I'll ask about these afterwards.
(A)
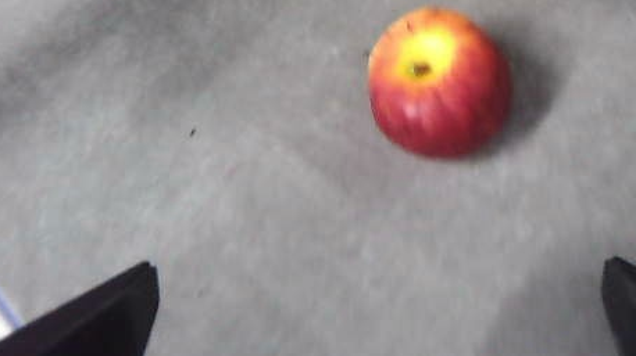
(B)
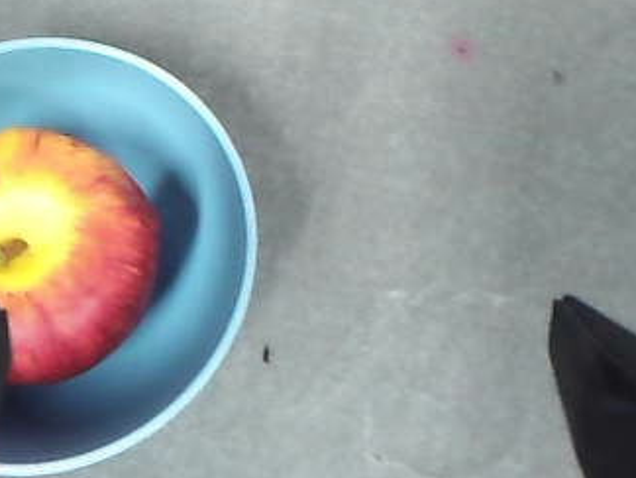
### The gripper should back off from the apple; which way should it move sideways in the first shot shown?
Left.

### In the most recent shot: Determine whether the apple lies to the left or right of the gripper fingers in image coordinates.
Left.

